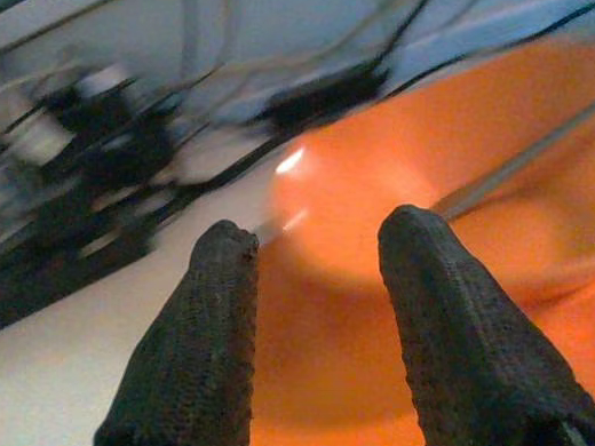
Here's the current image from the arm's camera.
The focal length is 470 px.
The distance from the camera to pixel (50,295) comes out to 37 cm.
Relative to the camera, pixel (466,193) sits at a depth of 24 cm.
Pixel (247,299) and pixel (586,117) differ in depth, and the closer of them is pixel (247,299).
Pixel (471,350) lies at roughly 6 cm from the camera.
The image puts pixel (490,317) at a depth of 7 cm.
